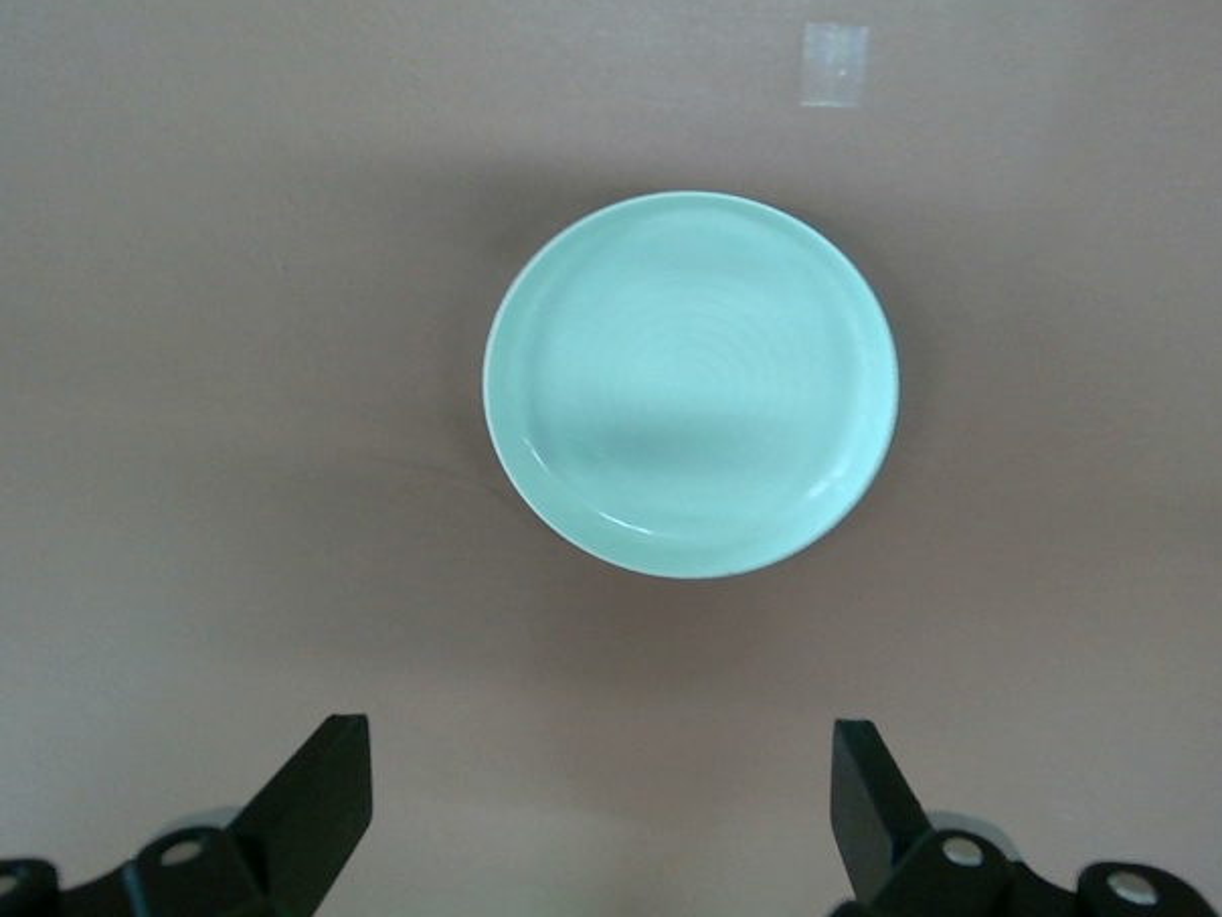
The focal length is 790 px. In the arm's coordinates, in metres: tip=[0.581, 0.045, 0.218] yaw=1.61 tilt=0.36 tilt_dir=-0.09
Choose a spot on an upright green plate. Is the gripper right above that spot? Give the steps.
Upright green plate: pixel (690, 383)
Where the gripper would land: (652, 369)
Error right in the image ≈ 0.018 m
Error up in the image ≈ -0.007 m
Image right, in the arm's axes = (cos(yaw), sin(yaw)) = (cos(1.61), sin(1.61)) = (-0.039, 0.999)
Image up, in the arm's axes = (-sin(yaw), cos(yaw)) = (-0.999, -0.039)
Move = error right * image right + error up * image up = 0.018 * (-0.039, 0.999) + (-0.007) * (-0.999, -0.039) = (0.006, 0.018) m
Target = tip + move = (0.581, 0.045) + (0.006, 0.018) = (0.587, 0.063) m
Length of the move = sqrt(0.006^2 + 0.018^2) = 0.019 m
Lined up (within 0.02 m)? 0.019 < 0.02, so yes
